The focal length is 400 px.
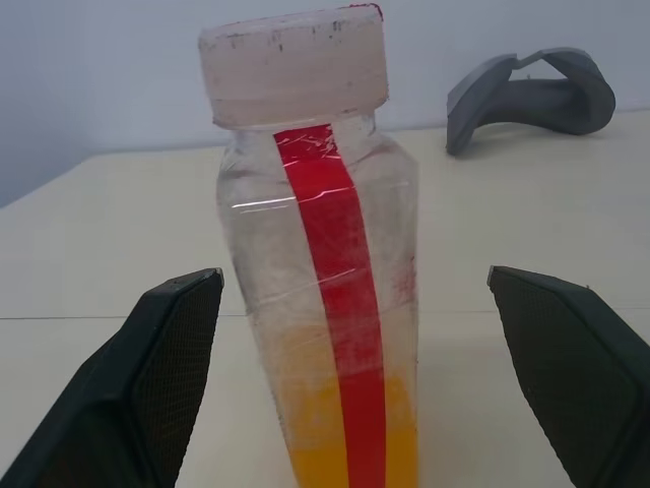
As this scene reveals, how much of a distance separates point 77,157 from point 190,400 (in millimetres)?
693

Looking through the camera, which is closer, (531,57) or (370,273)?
(370,273)

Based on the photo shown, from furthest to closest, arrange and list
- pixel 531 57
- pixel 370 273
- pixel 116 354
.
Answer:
1. pixel 531 57
2. pixel 370 273
3. pixel 116 354

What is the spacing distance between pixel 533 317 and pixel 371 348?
0.036 meters

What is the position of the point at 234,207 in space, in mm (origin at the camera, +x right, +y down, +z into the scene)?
(-19, -8, 82)

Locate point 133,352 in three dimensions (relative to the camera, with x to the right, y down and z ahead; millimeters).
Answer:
(-30, 16, 61)

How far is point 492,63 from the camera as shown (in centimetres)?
41.4

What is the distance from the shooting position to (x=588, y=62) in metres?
0.408

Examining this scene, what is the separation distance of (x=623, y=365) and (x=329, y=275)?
5.3 centimetres

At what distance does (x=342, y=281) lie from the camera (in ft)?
0.287

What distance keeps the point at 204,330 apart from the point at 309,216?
0.110 feet

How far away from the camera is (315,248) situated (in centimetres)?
8.4

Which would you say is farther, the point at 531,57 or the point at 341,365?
the point at 531,57

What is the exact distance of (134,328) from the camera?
66mm

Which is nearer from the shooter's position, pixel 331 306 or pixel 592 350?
pixel 592 350

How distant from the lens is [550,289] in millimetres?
77

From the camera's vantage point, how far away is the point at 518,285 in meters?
0.089

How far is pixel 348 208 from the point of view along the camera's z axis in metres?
0.080

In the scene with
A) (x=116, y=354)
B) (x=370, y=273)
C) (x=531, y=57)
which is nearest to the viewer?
(x=116, y=354)

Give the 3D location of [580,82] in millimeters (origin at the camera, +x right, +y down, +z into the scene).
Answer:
(271, -174, 421)

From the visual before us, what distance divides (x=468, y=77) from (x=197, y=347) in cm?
44.4

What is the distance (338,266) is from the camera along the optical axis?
0.282 ft

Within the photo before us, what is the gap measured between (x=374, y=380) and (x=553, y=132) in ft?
1.588
